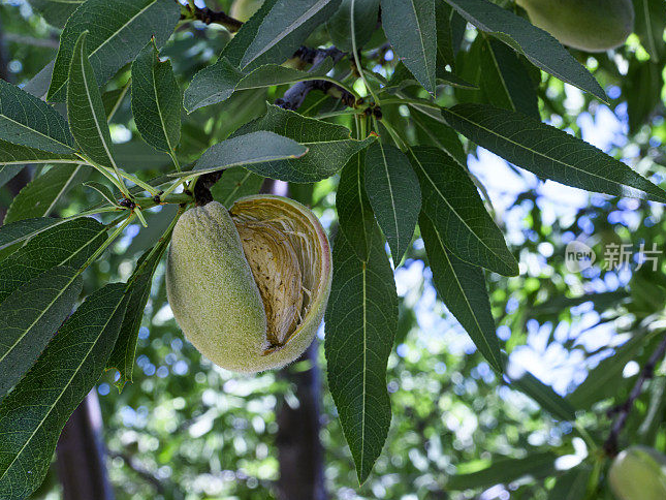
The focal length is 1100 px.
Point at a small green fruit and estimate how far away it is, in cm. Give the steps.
Location: (249, 280)
Edge pixels: (245, 371), (253, 195)
Size in pixels = √((253 − 245)² + (371 − 195)²) = 176 px
True size ≈ 4.0 cm
Distance from the camera = focal length × true size ÷ size in pixels = 1100 × 4.0 ÷ 176 = 25.0 cm
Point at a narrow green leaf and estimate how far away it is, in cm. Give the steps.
Location: (361, 346)
Edge pixels: (363, 480), (374, 230)
Size in pixels = √((374 − 363)² + (480 − 230)²) = 250 px
True size ≈ 6.2 cm
Distance from the camera = focal length × true size ÷ size in pixels = 1100 × 6.2 ÷ 250 = 27.3 cm
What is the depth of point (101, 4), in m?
0.261
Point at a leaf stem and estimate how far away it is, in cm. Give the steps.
Location: (107, 242)
Edge pixels: (81, 271), (133, 213)
Size in pixels = √((133 − 81)² + (271 − 213)²) = 78 px
True size ≈ 1.8 cm
Distance from the camera = focal length × true size ÷ size in pixels = 1100 × 1.8 ÷ 78 = 25.4 cm
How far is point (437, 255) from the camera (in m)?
0.284
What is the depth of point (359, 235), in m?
0.269
